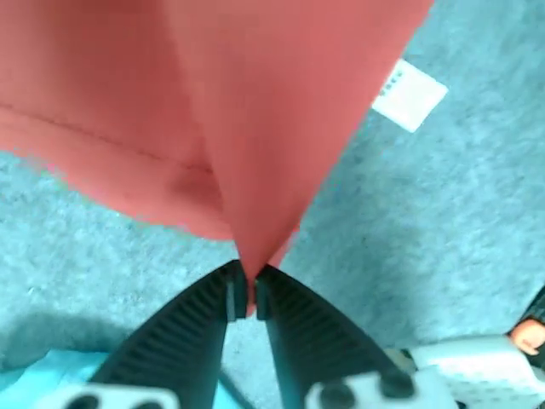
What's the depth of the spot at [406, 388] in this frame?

Around 2.9 inches.

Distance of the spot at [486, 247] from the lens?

Around 7.8 inches.

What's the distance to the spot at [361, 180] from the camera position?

Around 7.2 inches.

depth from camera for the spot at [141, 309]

Around 8.3 inches.

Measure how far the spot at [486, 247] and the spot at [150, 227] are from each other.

Around 6.8 inches.

